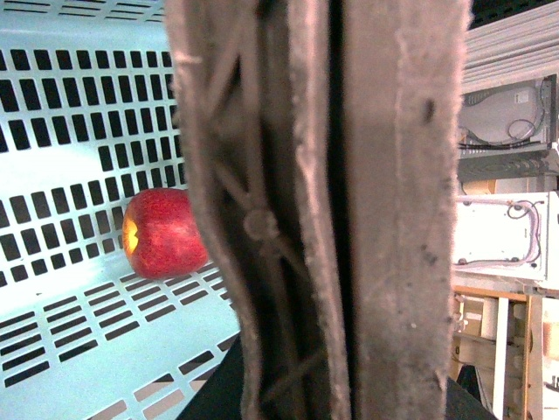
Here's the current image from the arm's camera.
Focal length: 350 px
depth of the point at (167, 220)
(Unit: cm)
Its depth is about 25.6 cm.
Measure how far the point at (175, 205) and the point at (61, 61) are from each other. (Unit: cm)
Close to 12.4 cm.
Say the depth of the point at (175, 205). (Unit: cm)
About 26.8 cm from the camera.
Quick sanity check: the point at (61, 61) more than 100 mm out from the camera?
Yep.
